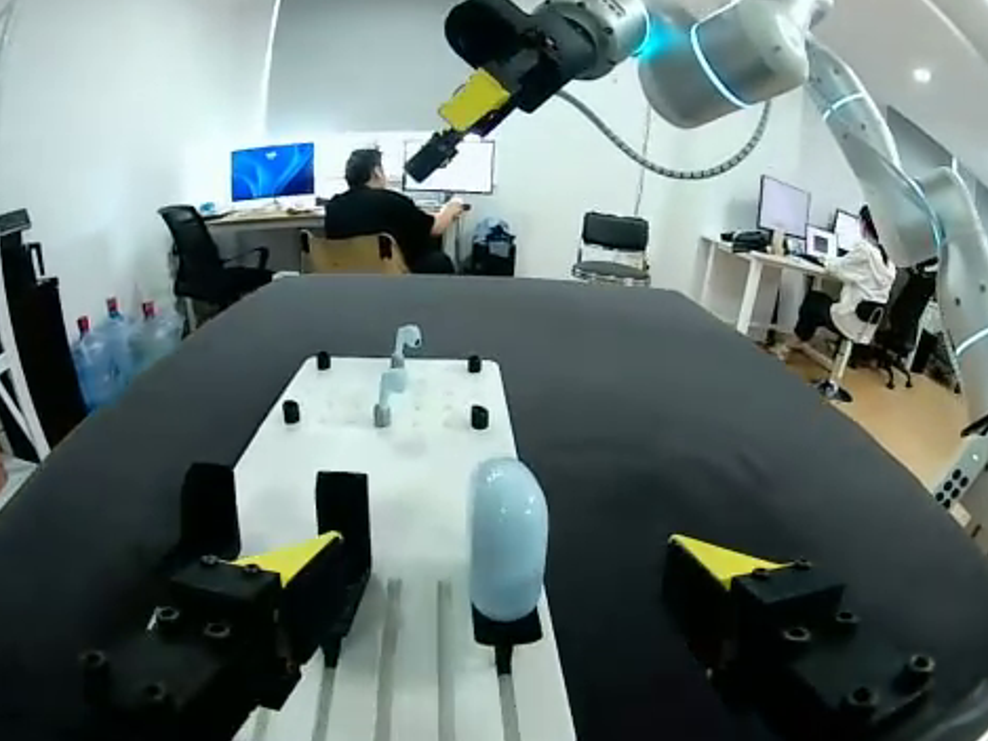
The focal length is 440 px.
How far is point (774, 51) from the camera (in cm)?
24.3
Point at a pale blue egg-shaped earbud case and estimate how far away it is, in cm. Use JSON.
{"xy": [508, 508], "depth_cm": 12.3}
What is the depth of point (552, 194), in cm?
263.1
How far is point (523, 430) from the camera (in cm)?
28.5
